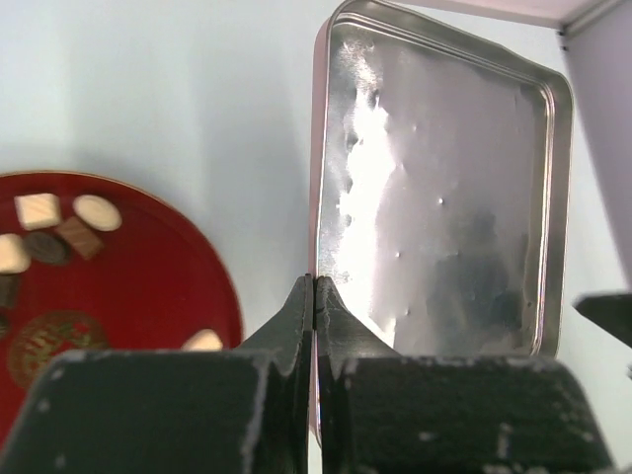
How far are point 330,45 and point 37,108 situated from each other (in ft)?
1.015

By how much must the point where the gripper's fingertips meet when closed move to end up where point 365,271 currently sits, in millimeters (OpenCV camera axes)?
(25, -2, 42)

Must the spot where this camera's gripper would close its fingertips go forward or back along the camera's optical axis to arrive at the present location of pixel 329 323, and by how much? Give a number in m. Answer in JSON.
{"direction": "back", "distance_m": 0.051}

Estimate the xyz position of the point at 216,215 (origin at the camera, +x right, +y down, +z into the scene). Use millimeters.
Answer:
(-104, -25, 391)

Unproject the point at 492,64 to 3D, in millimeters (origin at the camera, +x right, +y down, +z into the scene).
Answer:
(103, -105, 228)

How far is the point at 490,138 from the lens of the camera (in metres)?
0.227

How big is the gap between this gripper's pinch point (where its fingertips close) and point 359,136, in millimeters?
86

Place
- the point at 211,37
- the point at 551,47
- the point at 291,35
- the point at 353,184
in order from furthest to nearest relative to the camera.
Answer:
1. the point at 551,47
2. the point at 291,35
3. the point at 211,37
4. the point at 353,184

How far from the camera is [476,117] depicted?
0.224 m

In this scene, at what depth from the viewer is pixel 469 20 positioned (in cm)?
59.5

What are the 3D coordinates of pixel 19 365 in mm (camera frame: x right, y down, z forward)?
(-241, 101, 306)

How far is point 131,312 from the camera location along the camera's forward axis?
344mm

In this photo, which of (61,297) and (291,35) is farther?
(291,35)

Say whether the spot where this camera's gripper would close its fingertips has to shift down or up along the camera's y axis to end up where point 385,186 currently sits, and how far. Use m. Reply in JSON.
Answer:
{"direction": "up", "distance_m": 0.046}

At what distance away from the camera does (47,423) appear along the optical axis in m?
0.031

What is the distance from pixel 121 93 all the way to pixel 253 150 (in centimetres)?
13.9

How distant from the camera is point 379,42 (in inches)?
7.92

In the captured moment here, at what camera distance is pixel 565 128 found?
24.5cm

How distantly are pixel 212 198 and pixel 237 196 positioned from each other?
0.026m

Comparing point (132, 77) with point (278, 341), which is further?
point (132, 77)

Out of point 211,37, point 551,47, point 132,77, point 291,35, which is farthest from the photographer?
point 551,47

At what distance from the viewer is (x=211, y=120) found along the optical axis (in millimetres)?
408

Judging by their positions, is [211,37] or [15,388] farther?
[211,37]

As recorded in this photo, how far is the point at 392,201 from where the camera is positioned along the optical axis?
200 mm

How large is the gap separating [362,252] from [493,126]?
0.116 m

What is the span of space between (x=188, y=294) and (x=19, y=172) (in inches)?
6.67

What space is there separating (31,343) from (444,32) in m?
0.377
